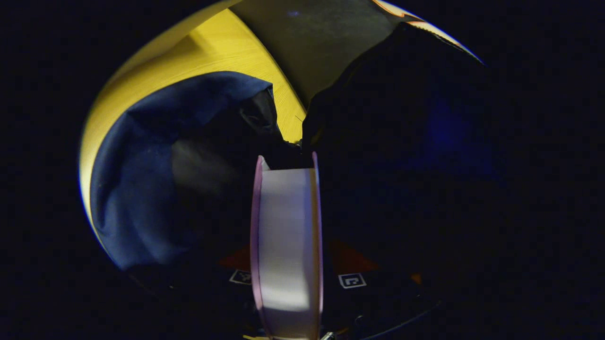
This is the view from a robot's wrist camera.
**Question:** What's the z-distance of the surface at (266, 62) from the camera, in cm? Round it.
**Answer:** 25

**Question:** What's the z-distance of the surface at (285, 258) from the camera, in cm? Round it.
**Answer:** 7

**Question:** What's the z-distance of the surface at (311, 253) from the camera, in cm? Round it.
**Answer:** 7

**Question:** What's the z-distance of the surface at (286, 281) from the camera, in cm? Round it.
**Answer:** 6

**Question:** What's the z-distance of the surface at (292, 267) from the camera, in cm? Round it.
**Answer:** 6

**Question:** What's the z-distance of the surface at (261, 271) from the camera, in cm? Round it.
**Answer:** 6

